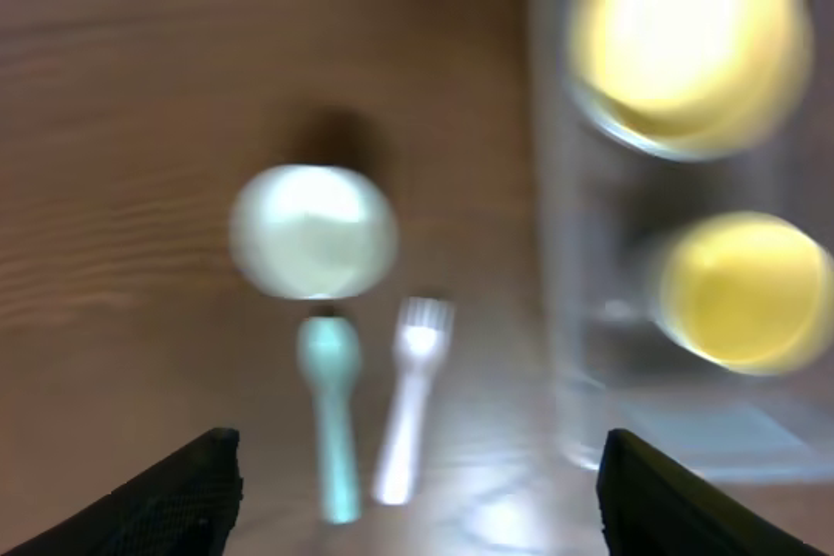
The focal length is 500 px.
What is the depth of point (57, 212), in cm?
38.5
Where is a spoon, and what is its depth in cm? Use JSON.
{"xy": [326, 417], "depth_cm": 37.8}
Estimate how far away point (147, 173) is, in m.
0.377
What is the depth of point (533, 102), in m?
0.349
